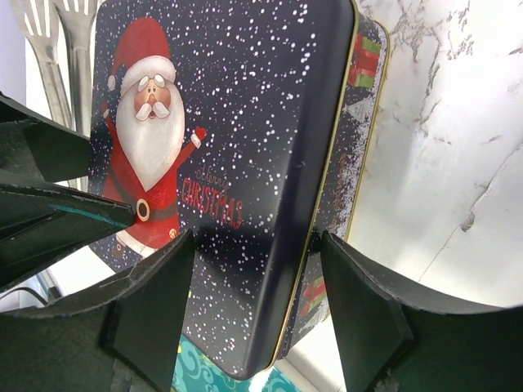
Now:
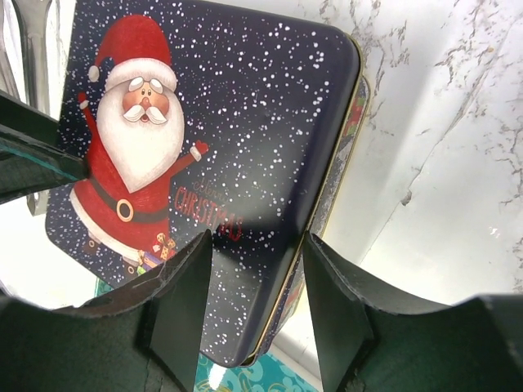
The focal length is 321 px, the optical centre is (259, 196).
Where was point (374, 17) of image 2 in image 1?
[427, 0]
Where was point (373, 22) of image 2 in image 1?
[425, 6]
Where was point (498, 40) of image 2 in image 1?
out of view
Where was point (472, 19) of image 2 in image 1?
out of view
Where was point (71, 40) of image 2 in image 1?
[96, 48]
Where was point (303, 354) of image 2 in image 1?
out of view
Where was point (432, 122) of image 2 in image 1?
[504, 126]
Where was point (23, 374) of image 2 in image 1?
on the gripper
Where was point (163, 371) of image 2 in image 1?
on the gripper
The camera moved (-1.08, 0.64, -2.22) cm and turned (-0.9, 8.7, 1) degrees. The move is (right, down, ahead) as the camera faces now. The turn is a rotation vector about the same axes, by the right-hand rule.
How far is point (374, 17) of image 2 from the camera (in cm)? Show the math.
In image 1: (427, 0)
Lens distortion: small
With the camera's turn undone = (427, 0) rotated by (0.9, -8.7, -1) degrees = (367, 3)
Shift in y = 3 - 17 = -14 px
Pixels from centre = 3 - 196 = -193 px
Depth = (focal length * move down - pixels from centre * move ahead) / shift = (321 * 0.64 - (-193) * (-2.22)) / (-14) = (205.44 - 428.46) / (-14) = -223.02 / (-14) = 15.9 cm
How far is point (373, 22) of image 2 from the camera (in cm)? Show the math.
In image 1: (425, 6)
Lens distortion: small
With the camera's turn undone = (425, 6) rotated by (0.9, -8.7, -1) degrees = (365, 9)
Shift in y = 9 - 22 = -13 px
Pixels from centre = 9 - 196 = -187 px
Depth = (focal length * move down - pixels from centre * move ahead) / shift = (321 * 0.64 - (-187) * (-2.22)) / (-13) = (205.44 - 415.14) / (-13) = -209.7 / (-13) = 16.1 cm
